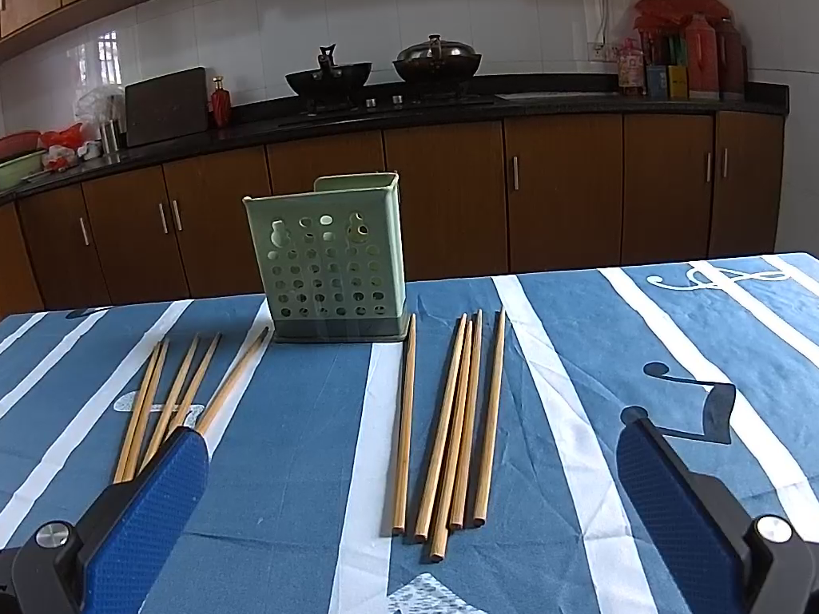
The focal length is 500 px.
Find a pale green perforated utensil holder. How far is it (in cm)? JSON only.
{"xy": [327, 248], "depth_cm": 41.0}
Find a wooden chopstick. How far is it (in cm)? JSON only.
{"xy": [501, 320], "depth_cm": 45.0}
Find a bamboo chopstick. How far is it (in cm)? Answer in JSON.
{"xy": [452, 371], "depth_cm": 37.7}
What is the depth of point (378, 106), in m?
1.58
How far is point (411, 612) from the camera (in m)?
0.20
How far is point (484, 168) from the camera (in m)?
1.49
